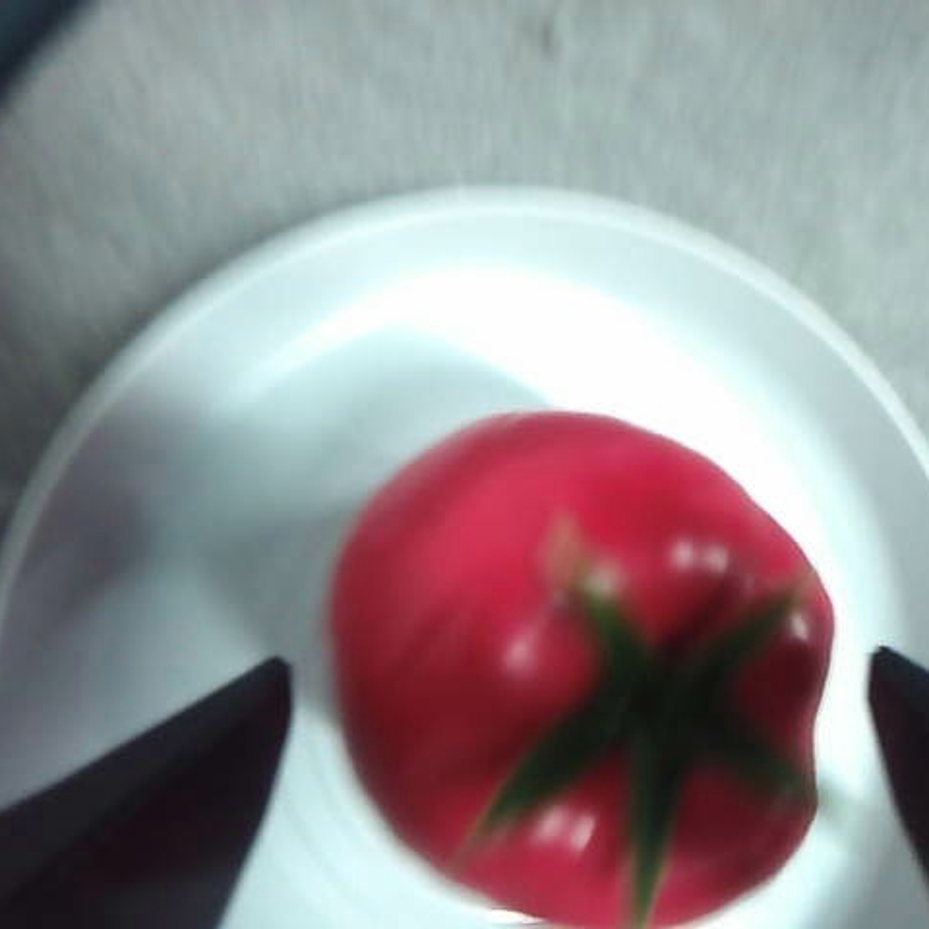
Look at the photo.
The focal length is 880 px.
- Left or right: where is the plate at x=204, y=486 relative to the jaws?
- left
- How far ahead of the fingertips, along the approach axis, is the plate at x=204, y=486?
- 4.8 cm
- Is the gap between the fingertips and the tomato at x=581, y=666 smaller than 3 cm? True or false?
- true
